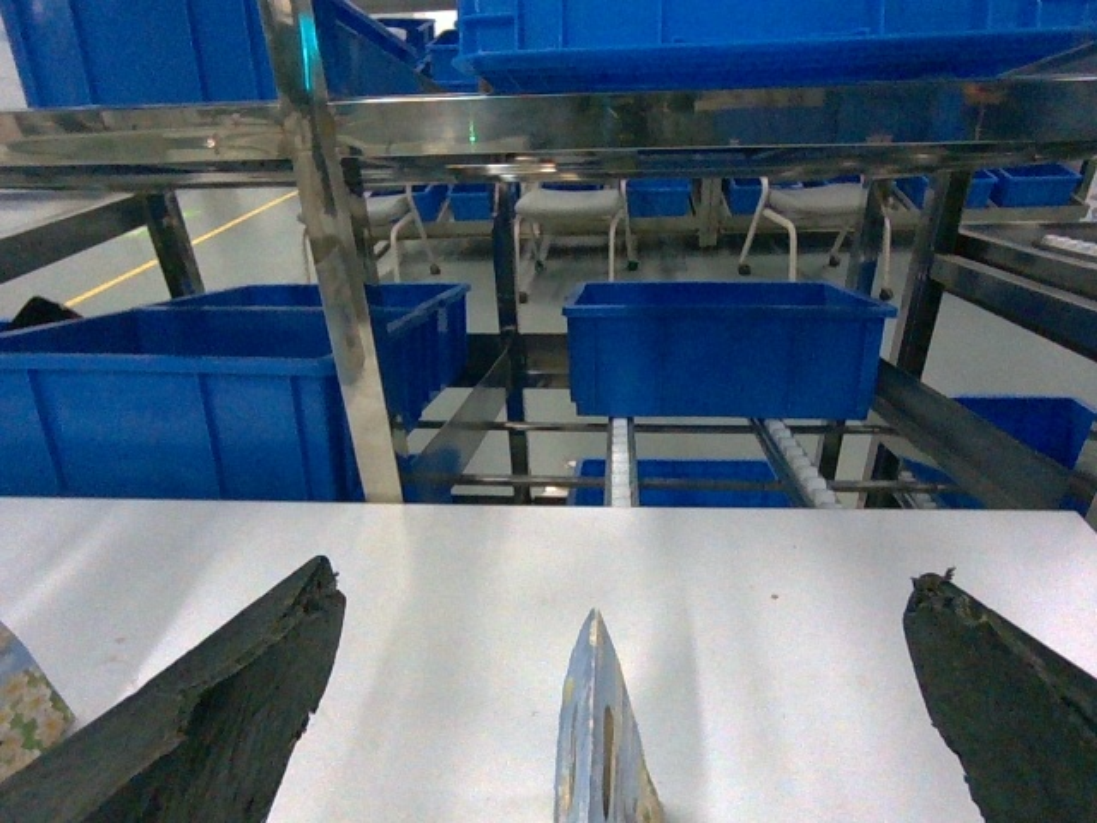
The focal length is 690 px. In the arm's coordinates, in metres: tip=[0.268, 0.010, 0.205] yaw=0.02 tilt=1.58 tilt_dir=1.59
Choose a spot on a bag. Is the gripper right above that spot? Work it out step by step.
Bag: at (600, 739)
Going straight down, the gripper lands: below the picture
Offset right in the picture ~ -0.003 m
Offset up in the picture ~ 0.100 m
Picture right, in the arm's axes = (cos(yaw), sin(yaw)) = (cos(0.02), sin(0.02)) = (1.000, 0.020)
Picture up, in the arm's axes = (-sin(yaw), cos(yaw)) = (-0.020, 1.000)
Move = offset right * picture right + offset up * picture up = -0.003 * (1.000, 0.020) + 0.100 * (-0.020, 1.000) = (-0.005, 0.100) m
Goal = tip + move = (0.268, 0.010) + (-0.005, 0.100) = (0.263, 0.110) m
Length of the move = sqrt((-0.005)**2 + 0.100**2) = 0.100 m
Lined up (within 0.02 m)? 0.100 >= 0.02, so no
